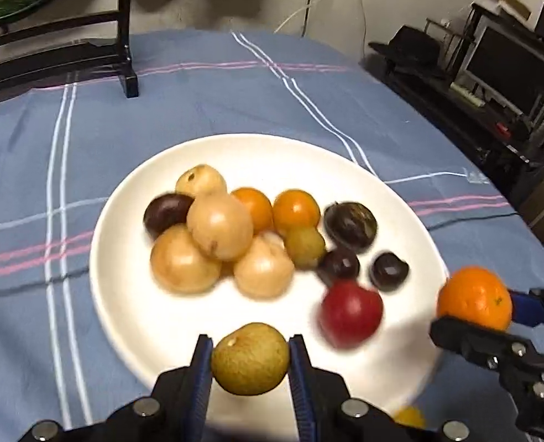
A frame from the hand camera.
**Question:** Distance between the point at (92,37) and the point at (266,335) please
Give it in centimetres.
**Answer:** ~112.5 centimeters

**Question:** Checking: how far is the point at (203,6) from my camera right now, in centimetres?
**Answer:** ~95.3 centimeters

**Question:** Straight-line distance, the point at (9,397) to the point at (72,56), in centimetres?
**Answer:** ~43.7 centimeters

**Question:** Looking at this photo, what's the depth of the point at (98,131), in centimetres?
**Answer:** ~33.4 centimeters

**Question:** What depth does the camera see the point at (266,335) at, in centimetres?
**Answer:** ~11.1 centimeters

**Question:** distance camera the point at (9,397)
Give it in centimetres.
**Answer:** ~13.3 centimeters

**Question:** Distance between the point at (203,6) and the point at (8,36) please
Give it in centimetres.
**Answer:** ~80.9 centimeters

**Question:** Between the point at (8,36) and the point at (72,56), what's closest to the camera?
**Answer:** the point at (8,36)

